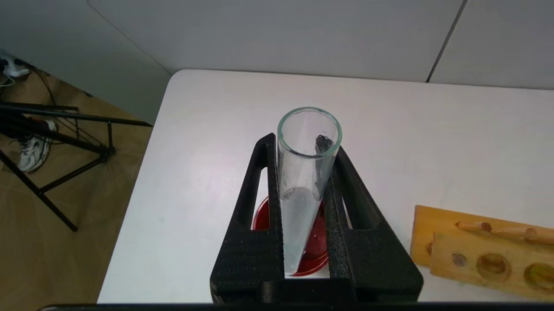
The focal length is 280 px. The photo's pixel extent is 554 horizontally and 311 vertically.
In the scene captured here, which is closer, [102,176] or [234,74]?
[234,74]

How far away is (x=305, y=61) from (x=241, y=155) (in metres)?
0.157

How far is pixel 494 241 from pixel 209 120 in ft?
1.208

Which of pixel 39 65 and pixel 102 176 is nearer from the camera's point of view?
pixel 39 65

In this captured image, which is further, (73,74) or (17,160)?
(17,160)

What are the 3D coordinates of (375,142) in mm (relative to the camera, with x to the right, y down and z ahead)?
(128, -14, 354)

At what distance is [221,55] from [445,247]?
35.4 cm

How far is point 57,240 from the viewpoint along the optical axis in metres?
1.438

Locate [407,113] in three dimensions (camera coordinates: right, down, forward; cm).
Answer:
(16.9, -5.1, 35.2)

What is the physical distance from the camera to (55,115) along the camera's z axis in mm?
1081

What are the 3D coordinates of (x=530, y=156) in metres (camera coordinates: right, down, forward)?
(0.281, 0.003, 0.303)

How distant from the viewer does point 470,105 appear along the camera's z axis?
13.13 inches

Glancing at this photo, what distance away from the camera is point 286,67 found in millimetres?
398

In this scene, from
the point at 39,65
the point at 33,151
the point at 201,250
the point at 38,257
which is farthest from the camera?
the point at 33,151

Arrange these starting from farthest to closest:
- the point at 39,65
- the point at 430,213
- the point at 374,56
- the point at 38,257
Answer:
1. the point at 38,257
2. the point at 39,65
3. the point at 374,56
4. the point at 430,213

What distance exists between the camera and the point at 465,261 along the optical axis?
222mm

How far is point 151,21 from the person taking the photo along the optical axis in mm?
353

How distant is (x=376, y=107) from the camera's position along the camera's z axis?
14.35 inches

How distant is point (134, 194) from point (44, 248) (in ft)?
4.860

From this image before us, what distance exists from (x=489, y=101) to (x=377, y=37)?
163 mm

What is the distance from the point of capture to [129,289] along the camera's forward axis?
0.391 m

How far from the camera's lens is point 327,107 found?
15.11 inches

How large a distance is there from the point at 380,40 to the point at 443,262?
223 millimetres
